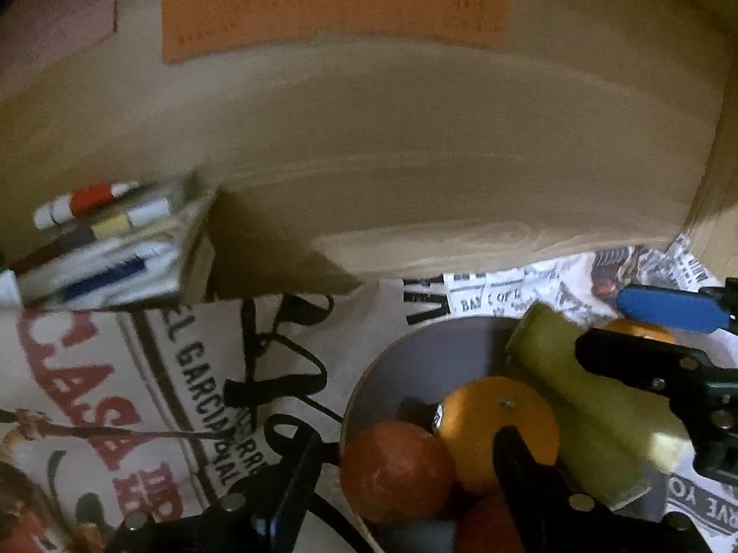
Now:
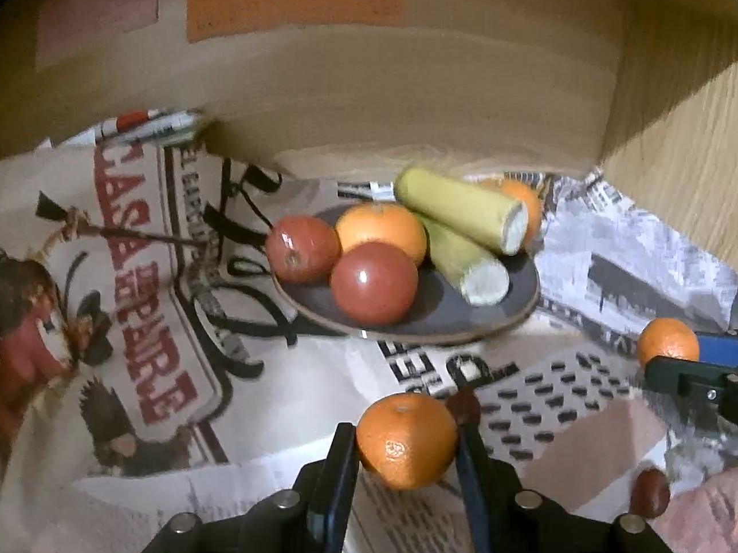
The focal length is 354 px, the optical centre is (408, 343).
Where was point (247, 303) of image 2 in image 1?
[316, 530]
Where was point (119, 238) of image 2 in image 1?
[102, 436]
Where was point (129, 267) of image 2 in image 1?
[128, 468]
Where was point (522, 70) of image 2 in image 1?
[633, 124]
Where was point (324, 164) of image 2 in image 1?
[385, 252]
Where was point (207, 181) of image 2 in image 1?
[220, 347]
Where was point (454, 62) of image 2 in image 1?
[562, 110]
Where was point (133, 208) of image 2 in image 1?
[109, 407]
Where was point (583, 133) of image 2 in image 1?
[677, 197]
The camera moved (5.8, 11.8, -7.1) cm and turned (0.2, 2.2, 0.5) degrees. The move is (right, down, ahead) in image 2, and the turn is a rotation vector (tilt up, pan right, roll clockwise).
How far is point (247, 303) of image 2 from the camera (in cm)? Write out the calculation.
Match in image 1: (316, 530)
Lens distortion: too large to triangulate
Depth by eye ≈ 22.0 cm
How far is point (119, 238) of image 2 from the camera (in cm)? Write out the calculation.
Match in image 1: (102, 436)
Lens distortion: too large to triangulate
Depth by eye ≈ 17.6 cm
